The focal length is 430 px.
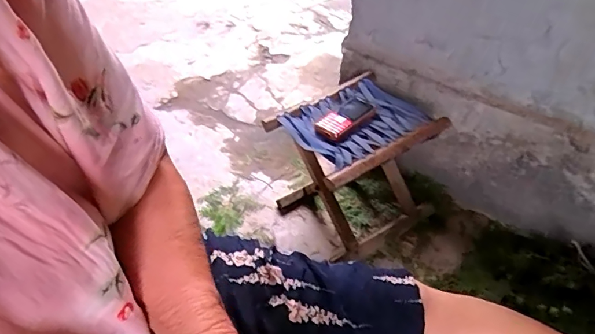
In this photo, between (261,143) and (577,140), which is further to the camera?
(261,143)

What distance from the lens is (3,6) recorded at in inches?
7.66

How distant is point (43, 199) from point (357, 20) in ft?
2.539

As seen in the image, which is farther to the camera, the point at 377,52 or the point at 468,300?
the point at 377,52

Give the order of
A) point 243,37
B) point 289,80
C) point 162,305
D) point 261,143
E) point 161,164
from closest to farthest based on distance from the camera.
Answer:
point 162,305 < point 161,164 < point 261,143 < point 289,80 < point 243,37

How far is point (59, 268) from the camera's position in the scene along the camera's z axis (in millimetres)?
230

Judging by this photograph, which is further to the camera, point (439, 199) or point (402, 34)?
point (439, 199)

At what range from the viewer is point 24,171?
207 millimetres

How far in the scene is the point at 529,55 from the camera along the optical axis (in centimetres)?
69.5

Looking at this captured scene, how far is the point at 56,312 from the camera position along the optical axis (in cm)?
23.3

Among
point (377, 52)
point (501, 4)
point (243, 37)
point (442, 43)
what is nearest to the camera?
point (501, 4)

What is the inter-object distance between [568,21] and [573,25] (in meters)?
0.011

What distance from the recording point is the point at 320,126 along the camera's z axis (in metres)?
0.779

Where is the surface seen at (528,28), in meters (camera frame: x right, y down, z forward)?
(0.373, -0.225, 0.697)

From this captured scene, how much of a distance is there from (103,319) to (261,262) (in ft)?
0.658

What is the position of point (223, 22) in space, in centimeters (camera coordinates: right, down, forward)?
(-27.8, -54.1, 161.2)

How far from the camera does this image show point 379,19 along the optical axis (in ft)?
2.764

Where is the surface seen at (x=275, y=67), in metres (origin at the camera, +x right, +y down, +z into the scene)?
(-0.071, -0.320, 1.384)

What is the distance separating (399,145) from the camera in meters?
0.720

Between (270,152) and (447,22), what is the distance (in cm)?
51.4

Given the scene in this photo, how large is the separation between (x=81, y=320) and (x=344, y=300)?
0.264 meters

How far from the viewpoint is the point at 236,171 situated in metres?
1.054

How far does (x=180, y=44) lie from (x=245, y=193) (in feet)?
2.349
